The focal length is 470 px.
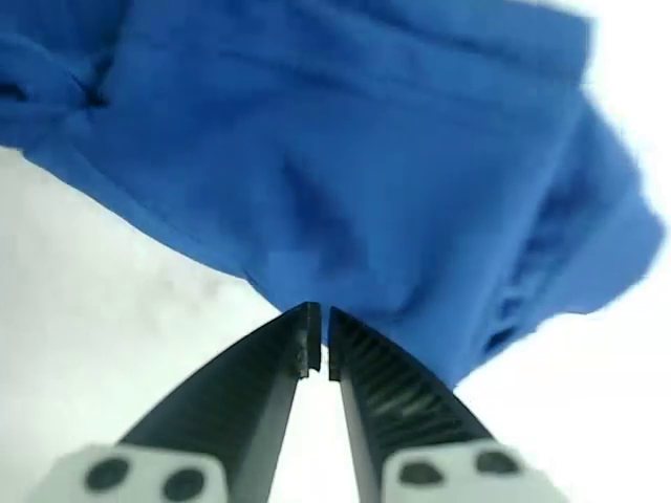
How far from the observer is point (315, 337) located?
128 mm

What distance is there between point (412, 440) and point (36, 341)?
14.5cm

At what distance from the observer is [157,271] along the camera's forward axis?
15.6 cm

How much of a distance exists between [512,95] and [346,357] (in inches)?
3.44

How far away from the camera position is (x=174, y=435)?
0.273 feet

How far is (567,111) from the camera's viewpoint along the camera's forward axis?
0.444ft

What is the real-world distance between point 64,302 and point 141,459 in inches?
4.26

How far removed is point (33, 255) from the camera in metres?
0.153

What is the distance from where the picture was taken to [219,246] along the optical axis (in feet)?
0.472

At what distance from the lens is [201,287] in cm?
15.8

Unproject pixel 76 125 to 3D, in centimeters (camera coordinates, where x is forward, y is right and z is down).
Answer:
(13.4, -7.7, -3.6)

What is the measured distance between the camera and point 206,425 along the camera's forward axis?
0.086 meters

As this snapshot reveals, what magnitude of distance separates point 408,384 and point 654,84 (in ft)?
0.371

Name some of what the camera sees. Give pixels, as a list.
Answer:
- blue shirt (368, 156)

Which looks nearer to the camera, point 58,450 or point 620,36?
point 620,36

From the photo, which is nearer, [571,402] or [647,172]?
[647,172]

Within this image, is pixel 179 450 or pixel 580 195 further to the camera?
pixel 580 195

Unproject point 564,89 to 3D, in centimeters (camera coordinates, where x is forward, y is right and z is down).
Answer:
(13.4, 6.1, -4.6)
